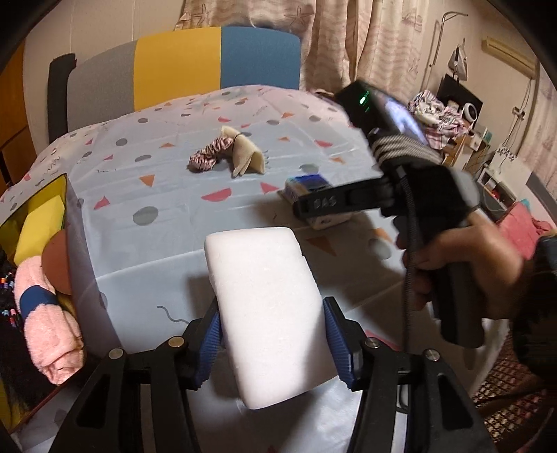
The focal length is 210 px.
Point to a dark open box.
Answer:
[84, 261]

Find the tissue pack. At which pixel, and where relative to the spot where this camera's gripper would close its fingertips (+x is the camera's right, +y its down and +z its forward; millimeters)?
(306, 185), offset (38, -101, 107)

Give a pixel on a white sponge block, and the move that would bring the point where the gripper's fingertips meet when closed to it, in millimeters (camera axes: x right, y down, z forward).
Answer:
[265, 300], offset (-4, -6, -25)

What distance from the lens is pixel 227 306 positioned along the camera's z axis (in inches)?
3.94

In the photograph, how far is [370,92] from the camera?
10.8 centimetres

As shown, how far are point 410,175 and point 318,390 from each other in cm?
14.7

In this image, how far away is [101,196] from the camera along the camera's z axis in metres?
0.219

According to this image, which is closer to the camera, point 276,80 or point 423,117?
point 276,80

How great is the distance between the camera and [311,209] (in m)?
0.159

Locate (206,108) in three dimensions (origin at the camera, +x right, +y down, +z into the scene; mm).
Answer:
(-210, -420, 546)

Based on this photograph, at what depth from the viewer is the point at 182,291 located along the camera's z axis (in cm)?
15.6

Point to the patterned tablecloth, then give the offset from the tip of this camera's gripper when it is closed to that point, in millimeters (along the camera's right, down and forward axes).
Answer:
[157,251], offset (-108, -27, 47)

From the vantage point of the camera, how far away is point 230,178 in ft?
0.895

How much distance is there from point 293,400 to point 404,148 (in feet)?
0.563

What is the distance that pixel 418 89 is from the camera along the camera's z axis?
1087mm

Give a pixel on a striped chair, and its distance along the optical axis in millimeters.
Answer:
(181, 70), 602 millimeters

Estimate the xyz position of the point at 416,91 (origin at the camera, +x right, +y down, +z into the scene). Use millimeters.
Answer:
(1126, -1202, 1081)

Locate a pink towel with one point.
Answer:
(45, 314)

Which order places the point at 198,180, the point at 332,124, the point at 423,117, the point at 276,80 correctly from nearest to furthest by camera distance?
1. the point at 198,180
2. the point at 332,124
3. the point at 276,80
4. the point at 423,117

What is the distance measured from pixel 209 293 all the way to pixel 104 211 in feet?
0.596

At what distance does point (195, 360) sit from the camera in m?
0.067

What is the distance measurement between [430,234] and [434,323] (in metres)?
0.118
